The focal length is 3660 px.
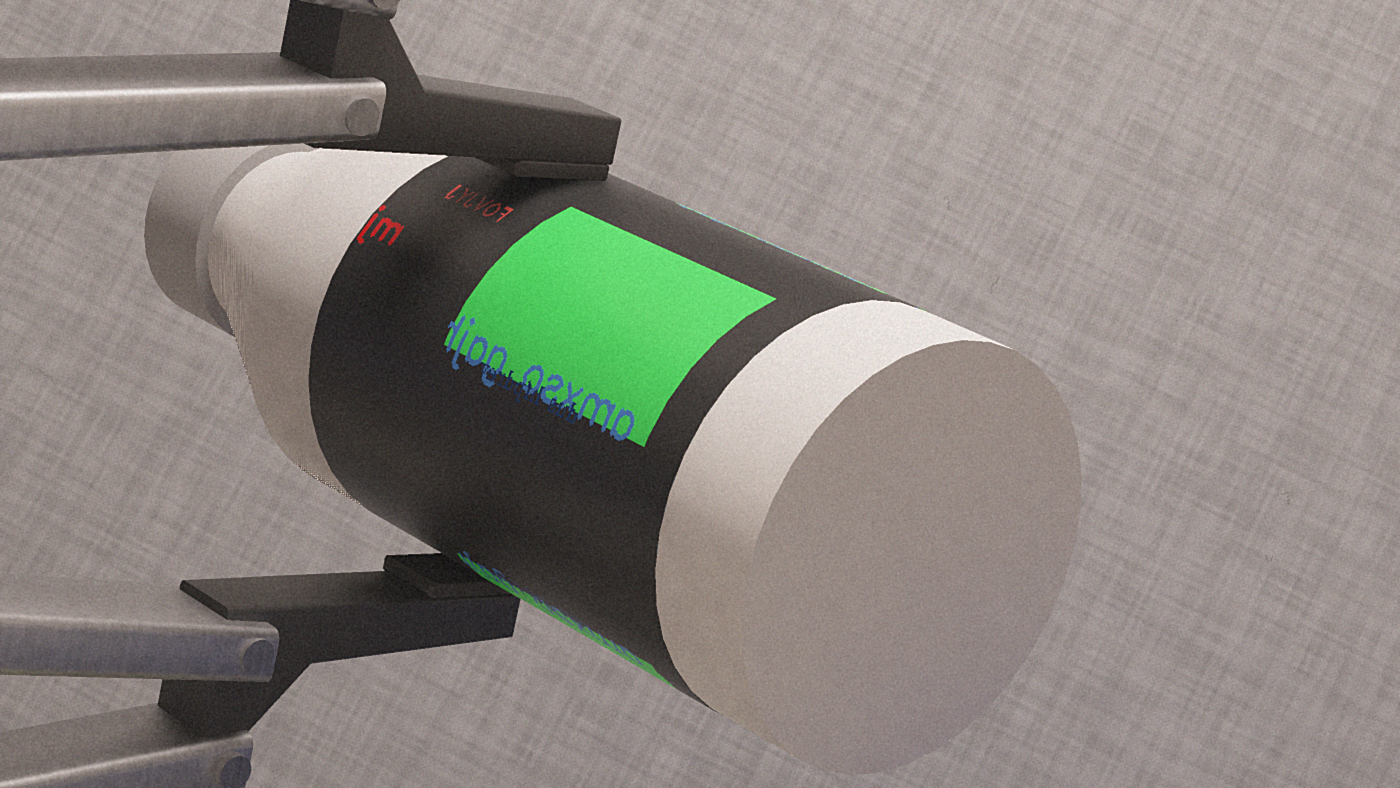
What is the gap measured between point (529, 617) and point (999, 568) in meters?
0.259

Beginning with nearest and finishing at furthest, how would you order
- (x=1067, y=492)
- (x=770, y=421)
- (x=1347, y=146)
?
(x=770, y=421)
(x=1067, y=492)
(x=1347, y=146)

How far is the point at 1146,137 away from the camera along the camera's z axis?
0.699 m

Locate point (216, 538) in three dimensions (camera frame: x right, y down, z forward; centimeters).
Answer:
(-9.0, 2.7, 67.8)

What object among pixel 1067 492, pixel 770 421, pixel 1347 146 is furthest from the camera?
pixel 1347 146

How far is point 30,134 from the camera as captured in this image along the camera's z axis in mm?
394

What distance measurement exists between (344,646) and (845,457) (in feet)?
0.265

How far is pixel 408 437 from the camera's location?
0.443 meters

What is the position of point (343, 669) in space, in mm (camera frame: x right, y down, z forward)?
(-65, 51, 672)

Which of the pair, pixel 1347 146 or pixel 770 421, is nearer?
pixel 770 421

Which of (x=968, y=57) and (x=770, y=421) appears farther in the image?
(x=968, y=57)

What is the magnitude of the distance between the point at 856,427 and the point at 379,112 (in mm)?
69

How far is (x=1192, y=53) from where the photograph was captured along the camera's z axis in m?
0.703

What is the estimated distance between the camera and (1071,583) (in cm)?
67.6

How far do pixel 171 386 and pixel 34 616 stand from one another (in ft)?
0.893

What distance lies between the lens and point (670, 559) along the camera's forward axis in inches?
16.06

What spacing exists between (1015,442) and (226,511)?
28.8cm

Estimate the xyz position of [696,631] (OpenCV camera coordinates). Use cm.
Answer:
(0.0, 2.6, 40.8)

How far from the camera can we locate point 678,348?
41.6cm

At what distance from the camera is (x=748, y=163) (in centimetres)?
69.8

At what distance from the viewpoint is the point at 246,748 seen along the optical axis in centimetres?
44.3

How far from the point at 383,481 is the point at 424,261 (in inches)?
1.11

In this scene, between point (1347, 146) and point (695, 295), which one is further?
point (1347, 146)
